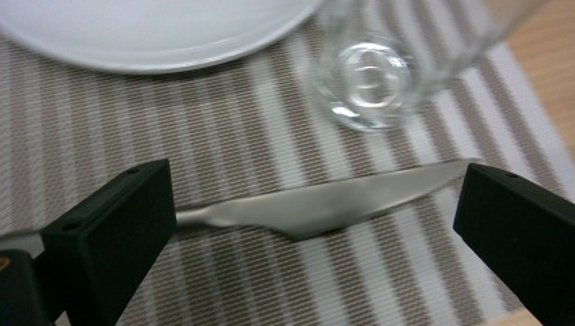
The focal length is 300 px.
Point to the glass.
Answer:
(369,75)

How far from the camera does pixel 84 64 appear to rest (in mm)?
128

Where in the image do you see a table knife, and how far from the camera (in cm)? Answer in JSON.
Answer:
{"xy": [326, 204], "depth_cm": 13.0}

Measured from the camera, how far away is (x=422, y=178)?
0.137 m

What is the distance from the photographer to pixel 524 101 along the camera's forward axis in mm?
161

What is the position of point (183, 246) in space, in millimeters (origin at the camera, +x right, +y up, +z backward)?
(-44, -35, -124)

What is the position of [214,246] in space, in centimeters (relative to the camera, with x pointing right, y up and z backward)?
(-3.1, -3.5, -12.5)

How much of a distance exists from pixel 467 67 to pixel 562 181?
0.075 m

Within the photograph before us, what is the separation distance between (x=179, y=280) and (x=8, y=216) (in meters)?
0.076

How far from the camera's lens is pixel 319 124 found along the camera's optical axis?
146 mm

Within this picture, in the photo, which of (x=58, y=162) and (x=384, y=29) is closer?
(x=58, y=162)

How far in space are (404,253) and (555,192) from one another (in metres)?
0.086

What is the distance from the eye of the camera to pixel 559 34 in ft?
0.583

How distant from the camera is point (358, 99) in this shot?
152mm

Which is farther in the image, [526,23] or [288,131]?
[526,23]

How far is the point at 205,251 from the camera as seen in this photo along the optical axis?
124 millimetres

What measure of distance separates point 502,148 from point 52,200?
0.214 metres

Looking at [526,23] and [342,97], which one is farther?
[526,23]

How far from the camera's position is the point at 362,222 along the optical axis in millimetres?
133
